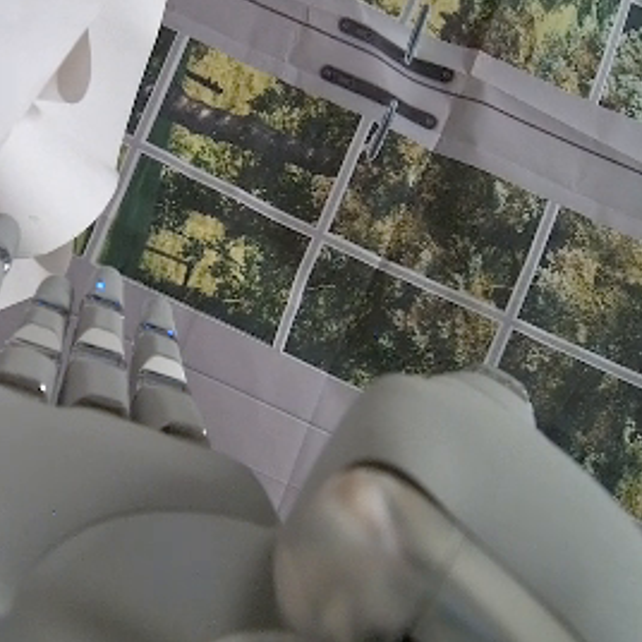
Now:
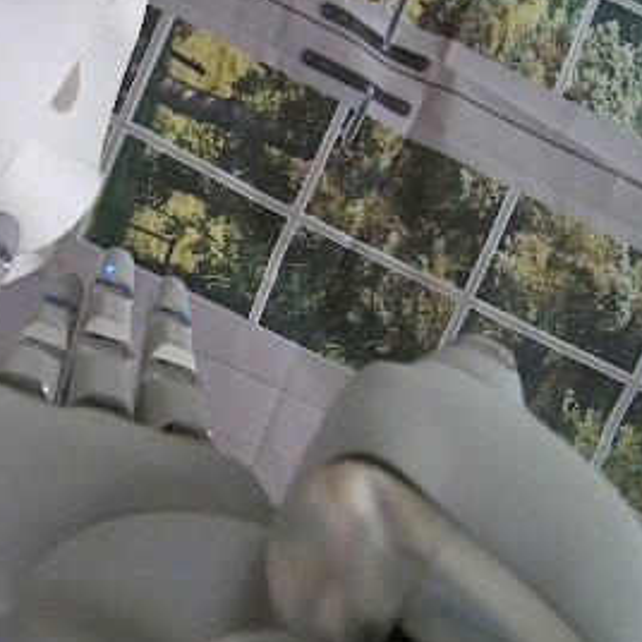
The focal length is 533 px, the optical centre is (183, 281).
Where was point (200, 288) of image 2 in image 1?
[220, 313]
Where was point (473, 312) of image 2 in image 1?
[516, 334]
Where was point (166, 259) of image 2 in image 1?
[184, 283]
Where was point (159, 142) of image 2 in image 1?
[174, 161]
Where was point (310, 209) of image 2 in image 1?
[335, 228]
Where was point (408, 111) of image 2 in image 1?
[435, 124]
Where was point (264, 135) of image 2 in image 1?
[284, 152]
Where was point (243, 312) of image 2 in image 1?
[266, 338]
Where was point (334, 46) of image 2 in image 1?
[354, 61]
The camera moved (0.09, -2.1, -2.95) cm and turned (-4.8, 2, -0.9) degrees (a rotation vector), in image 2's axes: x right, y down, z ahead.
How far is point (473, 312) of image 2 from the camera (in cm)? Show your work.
Same point in image 1: (516, 334)
Lens distortion: small
Without the rotation = (516, 334) rotated by (4.8, -2, 0.9) degrees = (489, 293)
Parallax in y = 293 - 312 = -19 px
Pixels from centre = 293 - 281 = 12 px
Depth = (focal length * move down - pixels from centre * move ahead) / parallax = (533 * (-2.1) - 12 * (-2.95)) / (-19) = (-1119.3 - (-35.4)) / (-19) = -1083.9 / (-19) = 57.0 cm
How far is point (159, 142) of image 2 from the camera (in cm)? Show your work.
Same point in image 1: (174, 161)
Lens distortion: small, but non-square pixels can throw off triangulation
Estimated depth ~ 54.5 cm
